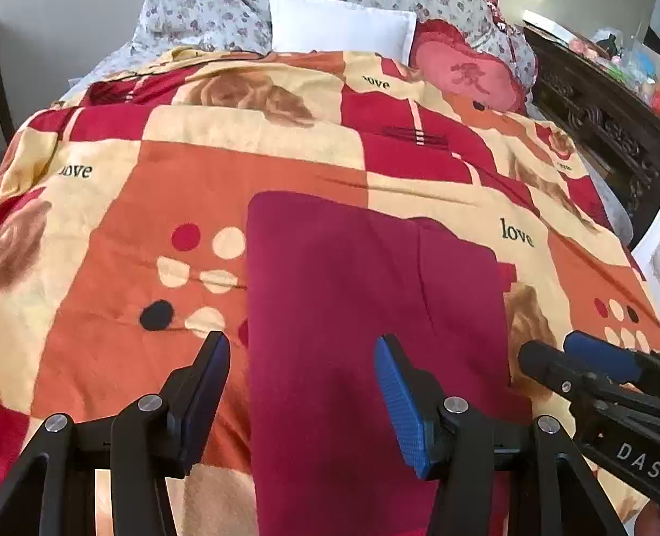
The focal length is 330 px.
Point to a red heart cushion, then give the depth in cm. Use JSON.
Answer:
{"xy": [467, 71], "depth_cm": 79.4}

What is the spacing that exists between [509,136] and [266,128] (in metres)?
0.499

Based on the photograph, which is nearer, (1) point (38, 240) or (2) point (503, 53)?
(1) point (38, 240)

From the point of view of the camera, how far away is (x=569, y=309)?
330 millimetres

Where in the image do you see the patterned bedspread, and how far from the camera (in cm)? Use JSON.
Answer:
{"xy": [133, 212], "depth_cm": 28.1}

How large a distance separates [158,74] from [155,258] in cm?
41.1

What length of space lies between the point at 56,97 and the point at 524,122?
185.7 centimetres

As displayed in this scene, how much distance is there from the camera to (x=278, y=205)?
0.821ft

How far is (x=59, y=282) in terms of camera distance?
0.715ft

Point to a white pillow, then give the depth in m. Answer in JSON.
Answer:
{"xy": [340, 25], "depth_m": 0.708}

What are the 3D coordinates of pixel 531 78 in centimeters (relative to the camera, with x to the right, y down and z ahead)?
(77.5, -69.5, 92.6)

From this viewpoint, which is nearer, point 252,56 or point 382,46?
point 252,56

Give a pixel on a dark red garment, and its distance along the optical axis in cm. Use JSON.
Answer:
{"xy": [348, 320], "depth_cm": 19.8}

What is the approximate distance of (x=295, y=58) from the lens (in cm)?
51.7

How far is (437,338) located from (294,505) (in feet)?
0.440

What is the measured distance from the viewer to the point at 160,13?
2.139 ft

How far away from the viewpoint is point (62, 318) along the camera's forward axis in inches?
8.01

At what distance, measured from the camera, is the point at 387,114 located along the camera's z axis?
20.00 inches

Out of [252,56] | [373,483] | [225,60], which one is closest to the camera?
[373,483]

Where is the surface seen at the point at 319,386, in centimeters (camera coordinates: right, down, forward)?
(-0.5, 6.4, 17.1)

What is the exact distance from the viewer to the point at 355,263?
22.4cm

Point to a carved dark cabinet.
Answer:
(597, 119)
